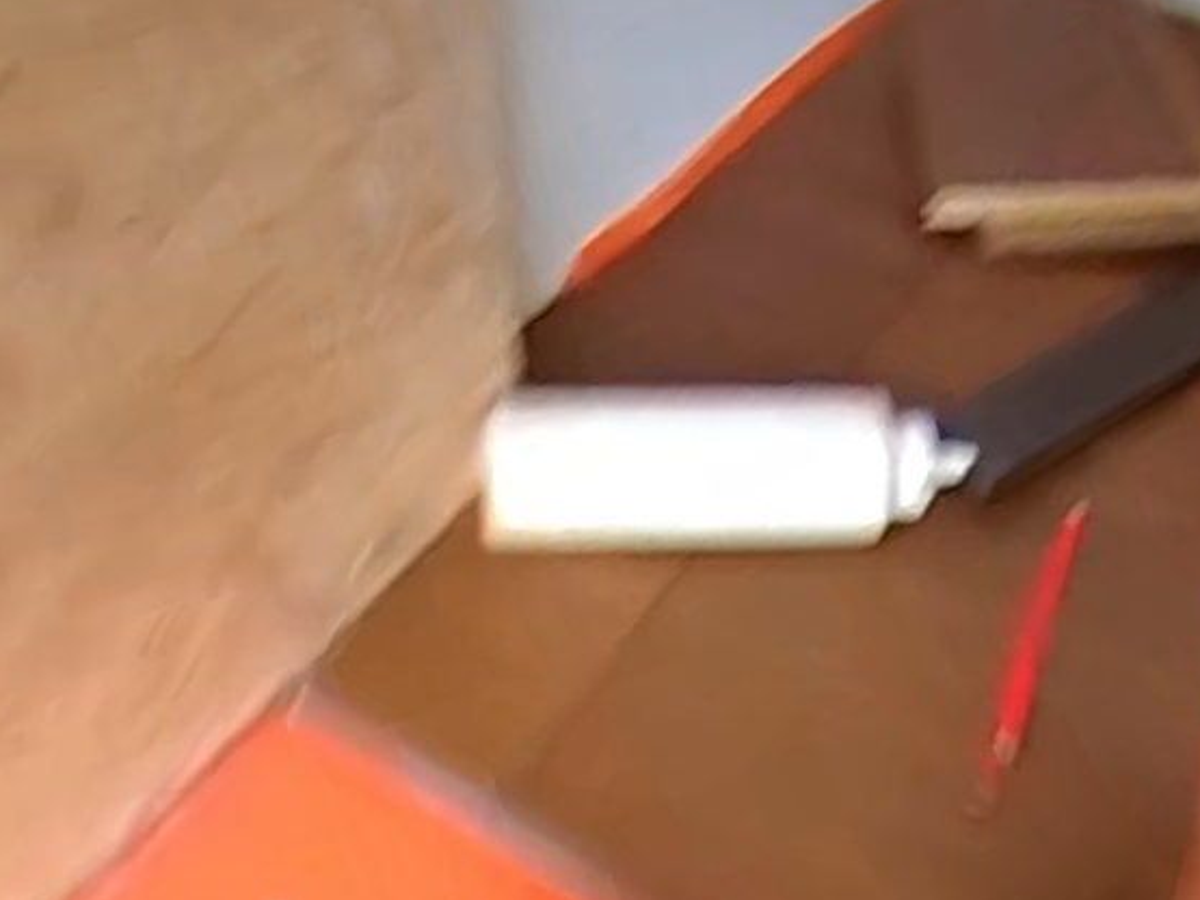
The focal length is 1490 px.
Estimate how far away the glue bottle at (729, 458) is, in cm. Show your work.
Opposite edges: (480, 465), (975, 465)
True size across the line of sight ≈ 22.5 cm
Apparent size = 975 - 480 = 495 px
Distance from the camera = focal length × true size / apparent size = 1490 × 22.5 / 495 = 67.7 cm
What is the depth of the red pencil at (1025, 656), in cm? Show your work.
Opposite edges: (1070, 509), (983, 813)
True size across the line of sight ≈ 13.5 cm
Apparent size = √((1070 - 983)² + (813 - 509)²) = 316 px
Distance from the camera = focal length × true size / apparent size = 1490 × 13.5 / 316 = 63.7 cm
